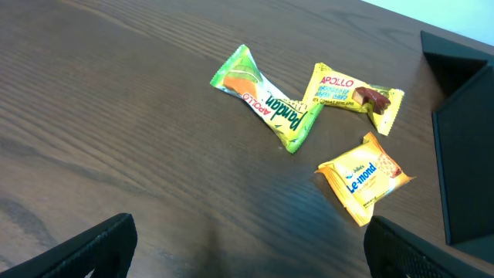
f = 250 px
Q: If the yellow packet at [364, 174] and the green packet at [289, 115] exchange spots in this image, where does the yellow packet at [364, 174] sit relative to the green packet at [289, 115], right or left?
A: left
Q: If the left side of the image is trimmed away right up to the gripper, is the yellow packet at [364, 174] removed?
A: no
